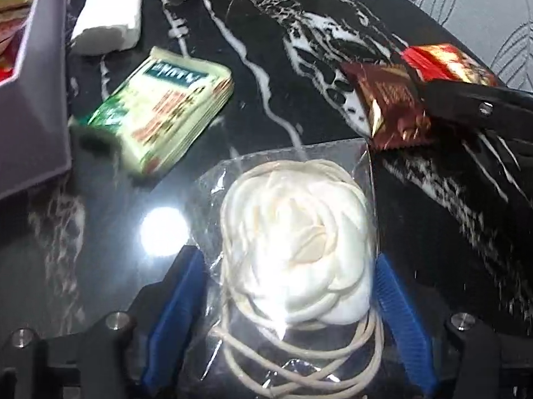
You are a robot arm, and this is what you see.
<question>Suppose the camera faces due south. Is the green packet @ (171, 98) on the east or west side of the white fabric rose @ (295, 224)?</question>
<answer>east</answer>
<question>After turning this image a quarter turn counterclockwise, is the white fabric rose @ (295, 224) below or above the green packet @ (171, 98)?</question>
<answer>above</answer>
<question>If each object's y is its pixel distance from the top edge of the image, which is nearer zero, the green packet @ (171, 98) or the white fabric rose @ (295, 224)?</question>
<answer>the green packet</answer>
<question>If the robot collected items in top-down order as shown in the photo, which of the green packet @ (171, 98) or the white fabric rose @ (295, 224) would be collected later?</question>
<answer>the white fabric rose</answer>
